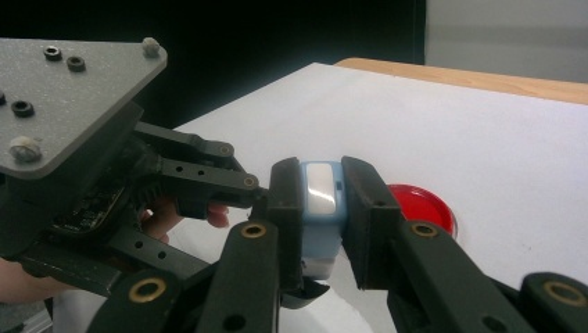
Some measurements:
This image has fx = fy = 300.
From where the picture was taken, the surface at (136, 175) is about 12.7cm away.
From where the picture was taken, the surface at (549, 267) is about 18.4cm away.
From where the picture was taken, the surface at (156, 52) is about 10.2cm away.
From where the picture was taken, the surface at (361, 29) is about 103.4cm away.
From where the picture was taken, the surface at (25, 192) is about 10.1cm away.
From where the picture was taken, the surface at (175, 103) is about 59.9cm away.
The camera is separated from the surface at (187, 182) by 14.2cm.
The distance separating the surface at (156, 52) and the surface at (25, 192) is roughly 6.5cm.
